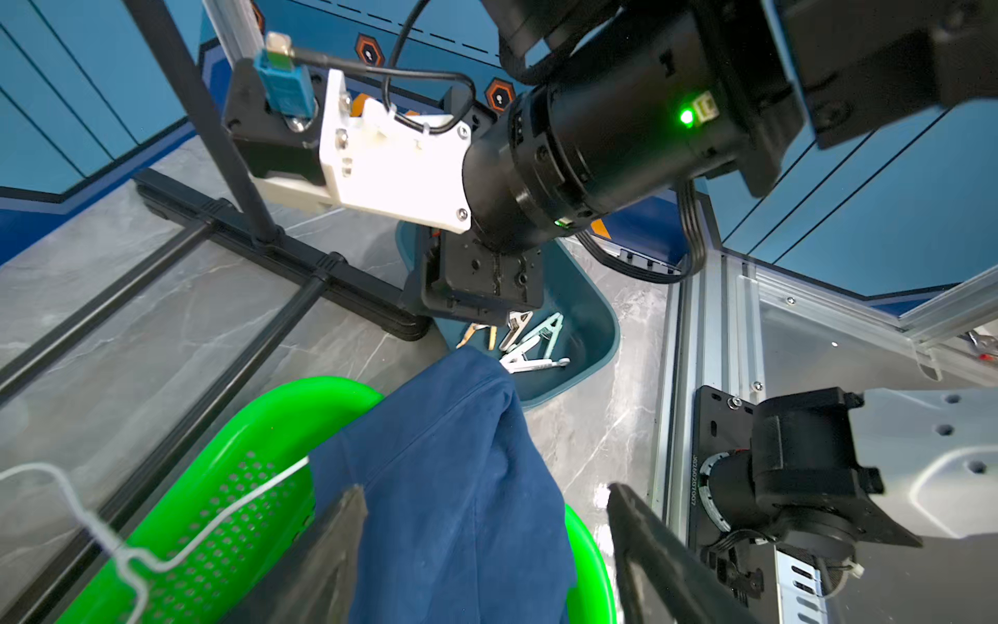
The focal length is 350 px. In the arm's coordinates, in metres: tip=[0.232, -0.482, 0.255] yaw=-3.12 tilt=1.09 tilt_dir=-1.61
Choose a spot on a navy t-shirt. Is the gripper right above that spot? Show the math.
Navy t-shirt: pixel (448, 486)
Where the gripper would land: (462, 541)
Offset right in the picture ≈ -0.009 m
Offset up in the picture ≈ 0.026 m
Picture right, in the arm's axes = (cos(yaw), sin(yaw)) = (cos(-3.12), sin(-3.12)) = (-1.000, -0.022)
Picture up, in the arm's axes = (-sin(yaw), cos(yaw)) = (0.022, -1.000)
Move = offset right × picture right + offset up × picture up = -0.009 × (-1.000, -0.022) + 0.026 × (0.022, -1.000) = (0.010, -0.026) m
New position = tip + move = (0.232, -0.482) + (0.010, -0.026) = (0.242, -0.508) m
Distance to move = √(0.010² + (-0.026)²) = 0.028 m
Lined up (within 0.02 m)? 0.028 ≥ 0.02, so no
